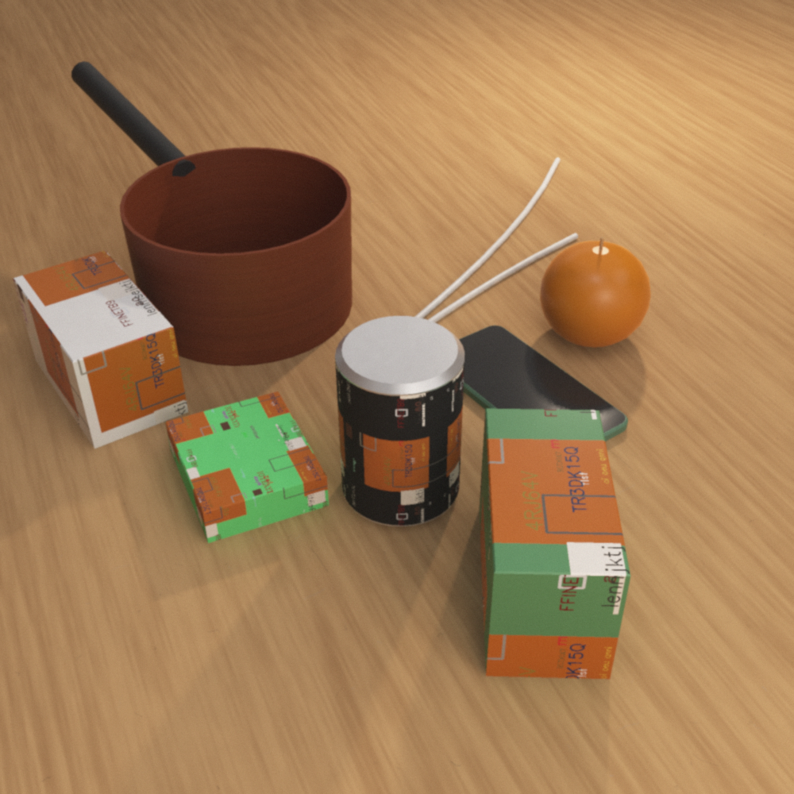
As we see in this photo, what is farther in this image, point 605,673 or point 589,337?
point 589,337

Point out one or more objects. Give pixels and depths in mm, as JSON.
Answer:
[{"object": "box", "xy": [246, 466], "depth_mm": 626}, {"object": "pot", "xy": [234, 217], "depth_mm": 854}]

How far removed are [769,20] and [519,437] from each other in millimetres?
1016

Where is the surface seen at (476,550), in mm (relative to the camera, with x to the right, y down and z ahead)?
(47, 91, 606)

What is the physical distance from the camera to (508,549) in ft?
1.630

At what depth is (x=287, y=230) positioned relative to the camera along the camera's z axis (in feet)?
2.819

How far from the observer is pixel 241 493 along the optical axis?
0.608 metres

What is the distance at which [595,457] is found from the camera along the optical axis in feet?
1.798

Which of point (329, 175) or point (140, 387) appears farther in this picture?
point (329, 175)

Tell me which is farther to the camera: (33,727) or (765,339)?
(765,339)

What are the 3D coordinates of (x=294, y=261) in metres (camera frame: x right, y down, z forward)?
(-0.071, -0.094, 0.710)

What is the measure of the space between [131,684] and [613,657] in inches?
9.87

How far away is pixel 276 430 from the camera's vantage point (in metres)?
0.652

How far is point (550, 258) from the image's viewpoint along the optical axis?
2.845 ft

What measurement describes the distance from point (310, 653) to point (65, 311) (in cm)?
29.1

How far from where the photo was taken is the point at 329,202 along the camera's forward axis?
2.668ft

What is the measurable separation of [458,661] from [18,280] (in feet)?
1.327

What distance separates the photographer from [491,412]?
578 mm
